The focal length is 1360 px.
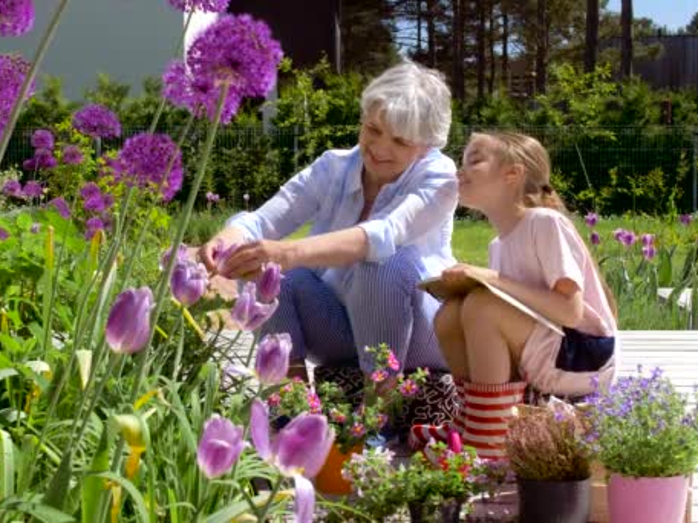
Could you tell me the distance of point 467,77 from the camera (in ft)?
129

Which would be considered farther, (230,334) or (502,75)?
(502,75)

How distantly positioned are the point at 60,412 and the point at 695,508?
1285 millimetres

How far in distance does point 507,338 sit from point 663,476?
590 millimetres

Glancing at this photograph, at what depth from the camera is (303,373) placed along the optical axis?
3.22 metres

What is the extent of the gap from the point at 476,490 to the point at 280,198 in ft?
4.09

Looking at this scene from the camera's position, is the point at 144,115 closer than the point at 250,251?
No

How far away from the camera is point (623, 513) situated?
2.35 meters

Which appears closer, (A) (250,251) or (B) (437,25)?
(A) (250,251)

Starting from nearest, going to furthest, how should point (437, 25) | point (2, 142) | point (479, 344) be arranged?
point (2, 142), point (479, 344), point (437, 25)

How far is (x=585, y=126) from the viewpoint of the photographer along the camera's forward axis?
1524 centimetres

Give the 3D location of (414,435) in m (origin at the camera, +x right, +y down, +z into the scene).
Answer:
(0.14, 0.38, 2.98)

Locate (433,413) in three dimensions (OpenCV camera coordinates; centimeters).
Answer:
(20, 35, 317)

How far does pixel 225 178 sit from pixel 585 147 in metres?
3.94

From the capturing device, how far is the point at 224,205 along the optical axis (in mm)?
14139

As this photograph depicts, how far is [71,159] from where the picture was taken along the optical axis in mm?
3550

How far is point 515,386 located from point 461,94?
2945 cm

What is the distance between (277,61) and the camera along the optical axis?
1459mm

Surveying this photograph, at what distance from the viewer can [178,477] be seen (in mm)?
1843

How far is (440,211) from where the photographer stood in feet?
10.3

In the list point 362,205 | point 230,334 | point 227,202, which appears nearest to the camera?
point 362,205

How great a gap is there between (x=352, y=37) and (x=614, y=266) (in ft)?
97.8

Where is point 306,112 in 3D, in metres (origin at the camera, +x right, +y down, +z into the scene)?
(-0.47, -1.66, 15.17)
